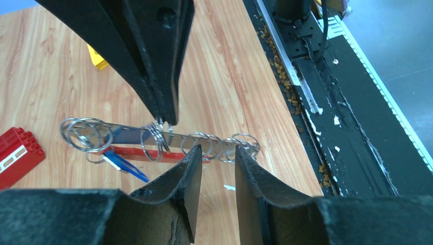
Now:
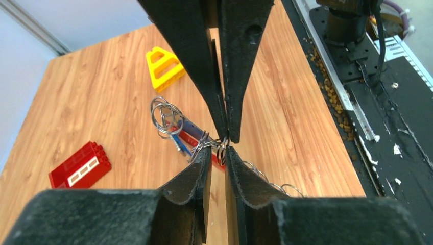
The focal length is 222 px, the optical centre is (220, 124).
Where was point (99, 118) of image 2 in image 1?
[26, 100]
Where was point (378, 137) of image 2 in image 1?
[321, 109]
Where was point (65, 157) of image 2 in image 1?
out of view
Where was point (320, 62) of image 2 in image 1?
[270, 39]
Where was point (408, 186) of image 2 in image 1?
[345, 152]
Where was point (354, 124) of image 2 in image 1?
[300, 98]
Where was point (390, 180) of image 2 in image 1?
[331, 149]
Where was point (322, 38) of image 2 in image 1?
[272, 15]
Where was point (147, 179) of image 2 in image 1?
[91, 165]
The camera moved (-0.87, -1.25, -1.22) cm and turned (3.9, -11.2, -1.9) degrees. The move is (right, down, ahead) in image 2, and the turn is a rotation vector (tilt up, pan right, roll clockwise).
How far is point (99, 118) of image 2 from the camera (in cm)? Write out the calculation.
In image 1: (26, 100)
Lens distortion: small
Corrected for the turn = (26, 100) rotated by (-3.9, 11.2, 1.9) degrees = (93, 112)
Disparity in x = 93 - 99 = -6 px, too small to triangulate
Estimated depth ≈ 49.7 cm
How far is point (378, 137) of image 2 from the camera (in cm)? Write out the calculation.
In image 1: (321, 109)
Lens distortion: small
Corrected for the turn = (321, 109) rotated by (-3.9, 11.2, 1.9) degrees = (379, 128)
Disparity in y = 128 - 137 = -9 px, too small to triangulate
Estimated depth ≈ 31.3 cm
